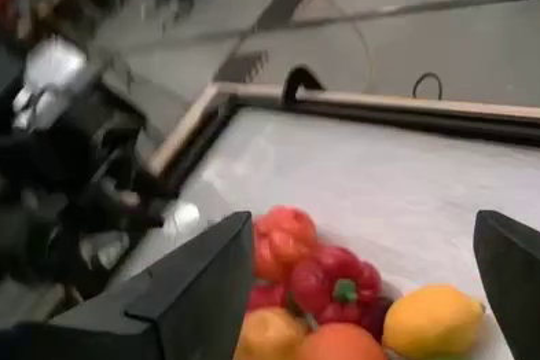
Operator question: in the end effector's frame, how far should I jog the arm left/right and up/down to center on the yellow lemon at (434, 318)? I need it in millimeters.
Shift 70 millimeters right and 165 millimeters down.
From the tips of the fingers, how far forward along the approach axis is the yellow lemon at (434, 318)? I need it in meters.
0.163 meters more.
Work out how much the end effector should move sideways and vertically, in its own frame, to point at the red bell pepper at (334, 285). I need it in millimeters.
You'd move 1 millimeter left and 180 millimeters down.
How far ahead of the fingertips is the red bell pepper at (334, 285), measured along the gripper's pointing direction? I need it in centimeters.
Roughly 22.1 centimeters.
